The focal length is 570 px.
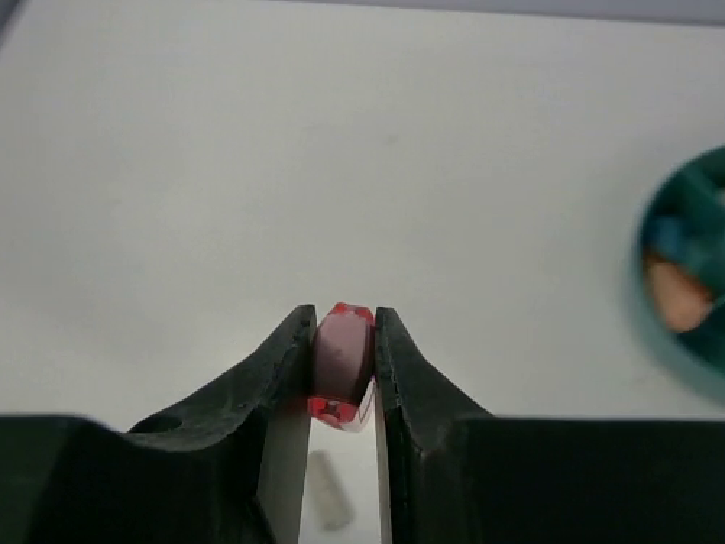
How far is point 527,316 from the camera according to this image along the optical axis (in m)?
0.420

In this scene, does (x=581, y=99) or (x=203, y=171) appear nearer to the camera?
(x=581, y=99)

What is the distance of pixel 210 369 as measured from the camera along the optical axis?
1.613 feet

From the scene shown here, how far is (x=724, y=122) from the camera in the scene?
1.361ft

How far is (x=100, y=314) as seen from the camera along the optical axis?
549mm

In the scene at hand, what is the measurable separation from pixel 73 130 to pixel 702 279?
2.105 feet

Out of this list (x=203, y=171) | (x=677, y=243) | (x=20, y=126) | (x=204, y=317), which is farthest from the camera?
(x=20, y=126)

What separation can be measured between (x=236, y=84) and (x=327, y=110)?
0.117 meters

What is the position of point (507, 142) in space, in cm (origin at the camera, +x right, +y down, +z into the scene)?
(12.0, -10.8, 46.7)

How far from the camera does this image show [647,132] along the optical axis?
0.431 metres

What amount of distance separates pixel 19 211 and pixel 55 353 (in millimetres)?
188

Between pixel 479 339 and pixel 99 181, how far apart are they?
43.8 cm

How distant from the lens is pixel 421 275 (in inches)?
17.95

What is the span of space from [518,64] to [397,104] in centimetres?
11.2

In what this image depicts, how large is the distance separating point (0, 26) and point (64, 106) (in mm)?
236

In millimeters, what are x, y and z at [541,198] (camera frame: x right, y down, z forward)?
(141, -58, 443)

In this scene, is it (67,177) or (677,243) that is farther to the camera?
(67,177)

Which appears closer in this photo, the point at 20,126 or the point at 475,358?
the point at 475,358

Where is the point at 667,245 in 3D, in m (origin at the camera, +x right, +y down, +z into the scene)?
(0.184, -0.016, 0.338)

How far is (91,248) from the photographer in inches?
22.80

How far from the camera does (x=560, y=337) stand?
1.338 ft

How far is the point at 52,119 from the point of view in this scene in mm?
664

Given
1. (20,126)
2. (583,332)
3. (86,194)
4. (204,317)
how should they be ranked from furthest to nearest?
(20,126), (86,194), (204,317), (583,332)
